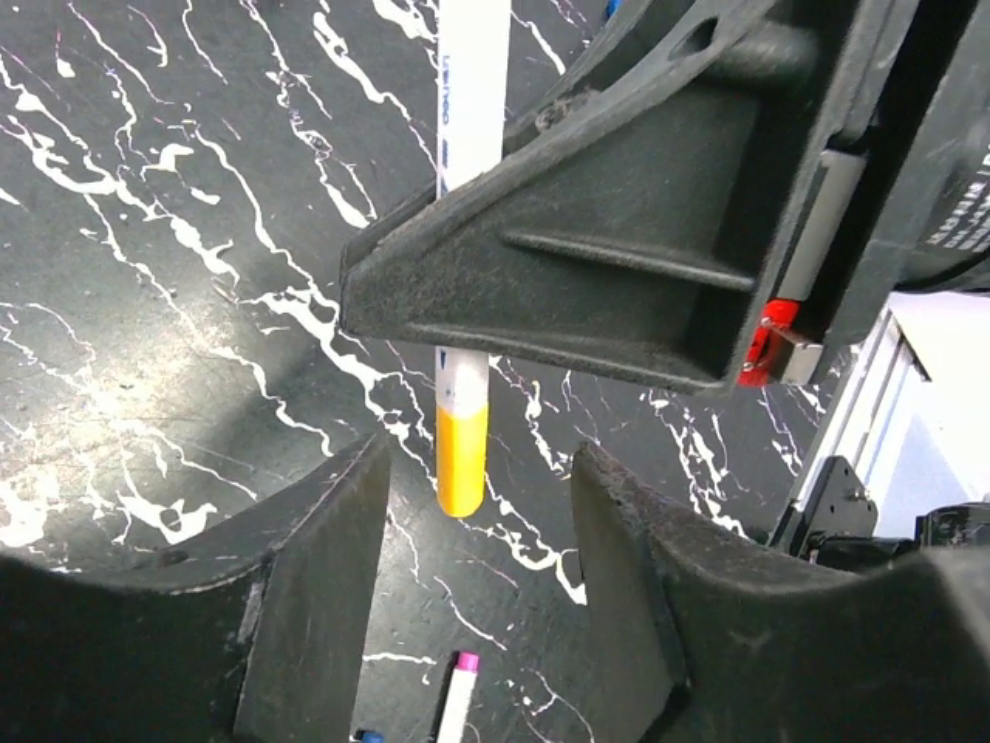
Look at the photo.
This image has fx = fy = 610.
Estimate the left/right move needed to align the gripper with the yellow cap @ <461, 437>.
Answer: The TCP must translate sideways to align with the yellow cap @ <461, 437>, by 3 millimeters to the left.
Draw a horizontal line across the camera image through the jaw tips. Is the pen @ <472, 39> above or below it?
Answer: The pen @ <472, 39> appears above the jaw tips in the camera image.
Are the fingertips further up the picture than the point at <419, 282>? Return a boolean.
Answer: False.
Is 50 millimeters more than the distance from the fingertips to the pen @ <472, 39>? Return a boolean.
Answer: false
